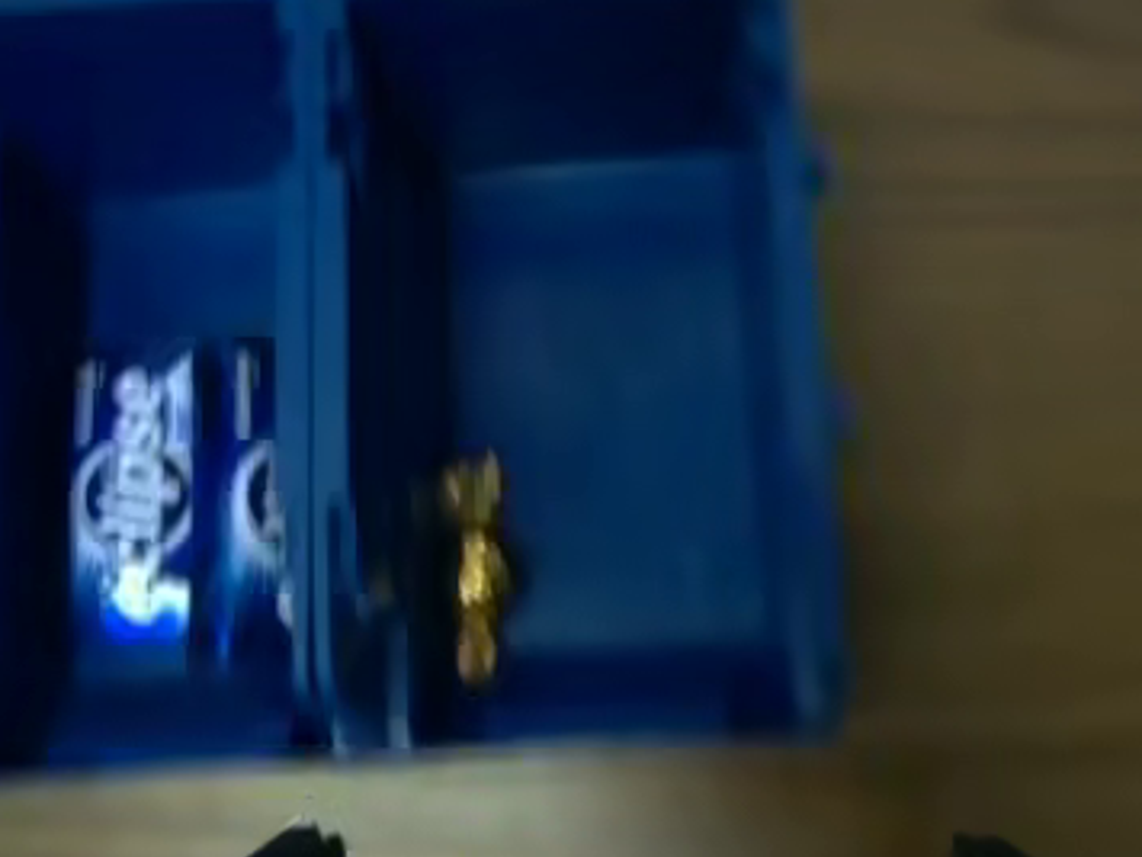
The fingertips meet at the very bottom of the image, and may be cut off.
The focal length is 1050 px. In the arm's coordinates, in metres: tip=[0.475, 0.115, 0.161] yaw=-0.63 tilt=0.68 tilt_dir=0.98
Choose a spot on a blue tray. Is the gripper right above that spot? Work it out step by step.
Blue tray: pixel (800, 409)
Going straight down, the gripper lands at: (683, 756)
Gap right in the picture ~ 0.022 m
Gap up in the picture ~ 0.069 m
Picture right, in the arm's axes = (cos(yaw), sin(yaw)) = (cos(-0.63), sin(-0.63)) = (0.808, -0.589)
Picture up, in the arm's axes = (-sin(yaw), cos(yaw)) = (0.589, 0.808)
Move = gap right * picture right + gap up * picture up = 0.022 * (0.808, -0.589) + 0.069 * (0.589, 0.808) = (0.058, 0.043) m
Target = tip + move = (0.475, 0.115) + (0.058, 0.043) = (0.533, 0.158) m
Length of the move = sqrt(0.058**2 + 0.043**2) = 0.072 m
Lined up (within 0.02 m)? 0.072 >= 0.02, so no
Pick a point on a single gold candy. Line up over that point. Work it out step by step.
Single gold candy: pixel (476, 569)
Going straight down, the gripper lands at: (683, 756)
Gap right in the picture ~ -0.053 m
Gap up in the picture ~ 0.046 m
Picture right, in the arm's axes = (cos(yaw), sin(yaw)) = (cos(-0.63), sin(-0.63)) = (0.808, -0.589)
Picture up, in the arm's axes = (-sin(yaw), cos(yaw)) = (0.589, 0.808)
Move = gap right * picture right + gap up * picture up = -0.053 * (0.808, -0.589) + 0.046 * (0.589, 0.808) = (-0.016, 0.068) m
Target = tip + move = (0.475, 0.115) + (-0.016, 0.068) = (0.459, 0.183) m
Length of the move = sqrt((-0.016)**2 + 0.068**2) = 0.070 m
Lined up already (within 0.02 m)? 0.070 >= 0.02, so no
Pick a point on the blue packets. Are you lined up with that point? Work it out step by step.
Blue packets: pixel (165, 505)
Going straight down, the gripper lands at: (683, 756)
Gap right in the picture ~ -0.126 m
Gap up in the picture ~ 0.058 m
Picture right, in the arm's axes = (cos(yaw), sin(yaw)) = (cos(-0.63), sin(-0.63)) = (0.808, -0.589)
Picture up, in the arm's axes = (-sin(yaw), cos(yaw)) = (0.589, 0.808)
Move = gap right * picture right + gap up * picture up = -0.126 * (0.808, -0.589) + 0.058 * (0.589, 0.808) = (-0.068, 0.121) m
Target = tip + move = (0.475, 0.115) + (-0.068, 0.121) = (0.407, 0.236) m
Length of the move = sqrt((-0.068)**2 + 0.121**2) = 0.139 m
Lined up (within 0.02 m)? 0.139 >= 0.02, so no
